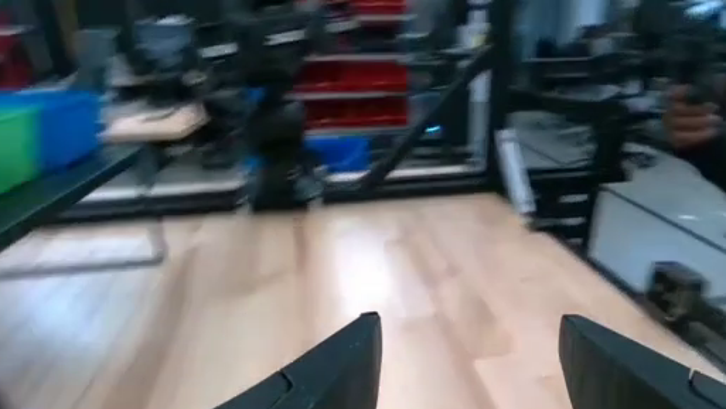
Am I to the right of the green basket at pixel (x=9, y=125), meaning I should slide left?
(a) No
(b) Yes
(b) Yes
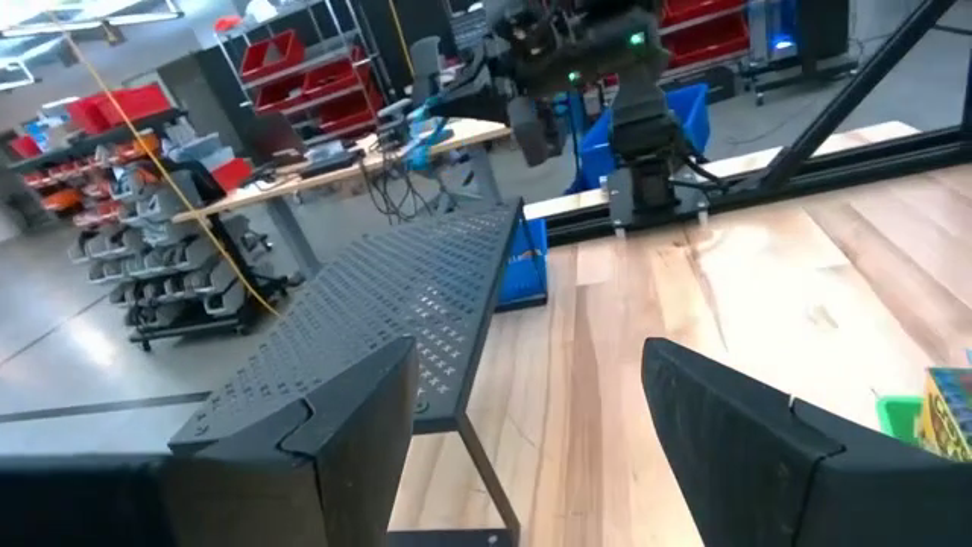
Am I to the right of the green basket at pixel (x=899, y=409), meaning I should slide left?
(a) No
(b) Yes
(a) No
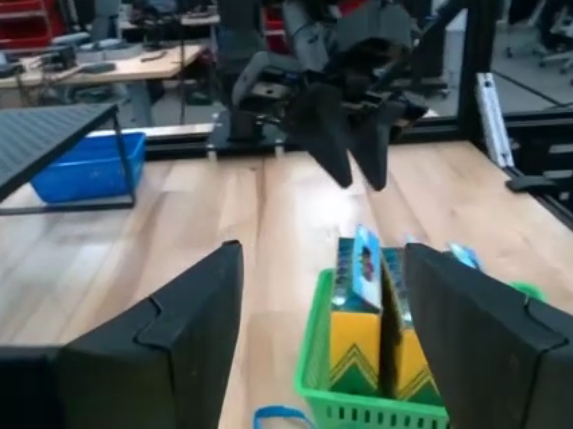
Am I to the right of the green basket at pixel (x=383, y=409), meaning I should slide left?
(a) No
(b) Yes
(a) No
